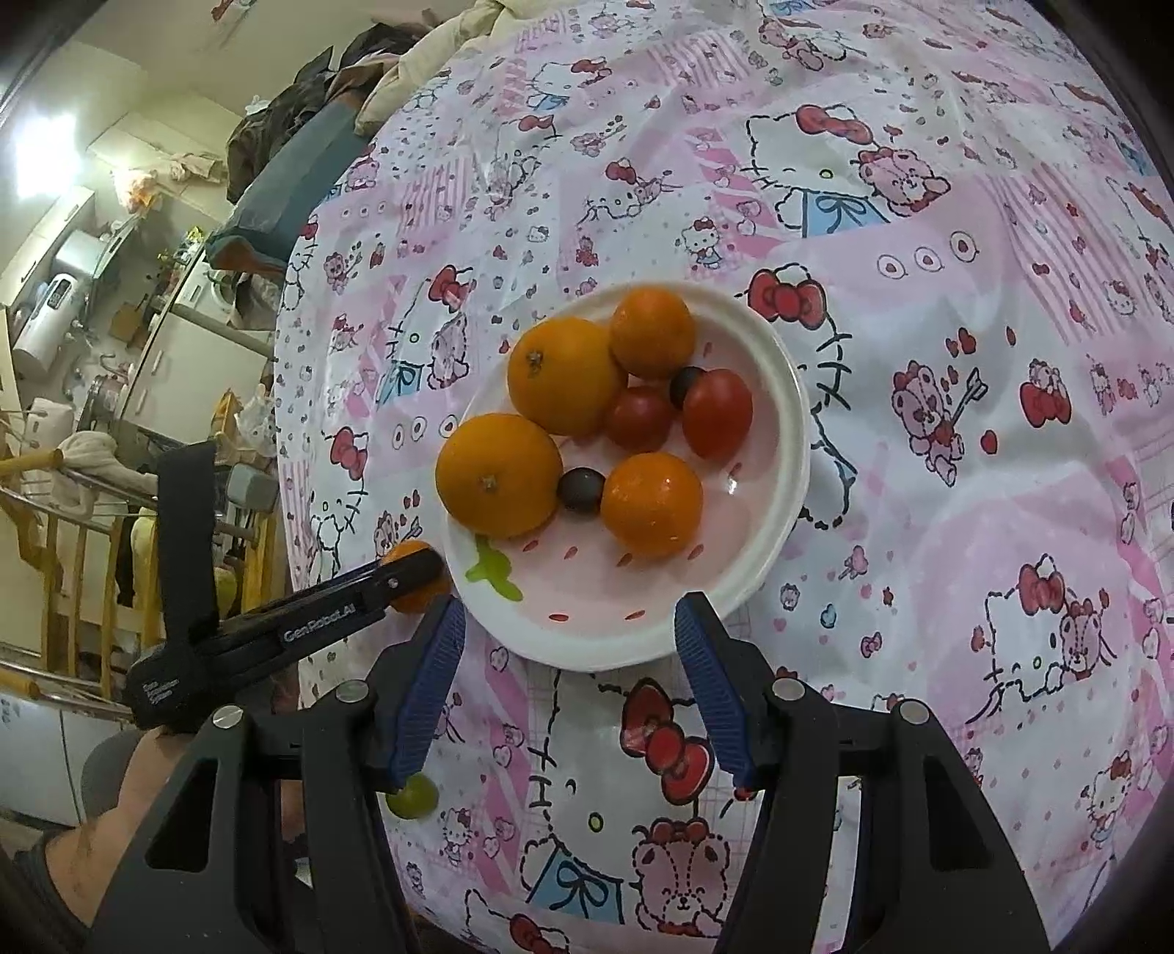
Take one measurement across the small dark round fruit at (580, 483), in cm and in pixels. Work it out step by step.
True size ≈ 2.3 cm
Endpoints: (575, 512), (584, 467)
Apparent size = √((584 - 575)² + (512 - 467)²) = 46 px
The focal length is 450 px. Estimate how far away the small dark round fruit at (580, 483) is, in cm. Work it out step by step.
Depth = focal length × true size / apparent size = 450 × 2.3 / 46 = 22.5 cm
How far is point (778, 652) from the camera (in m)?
0.154
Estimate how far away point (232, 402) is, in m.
1.696
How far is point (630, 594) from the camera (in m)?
0.201
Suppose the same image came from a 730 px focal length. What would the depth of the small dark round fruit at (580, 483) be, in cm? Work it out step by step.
Depth = focal length × true size / apparent size = 730 × 2.3 / 46 = 36.5 cm
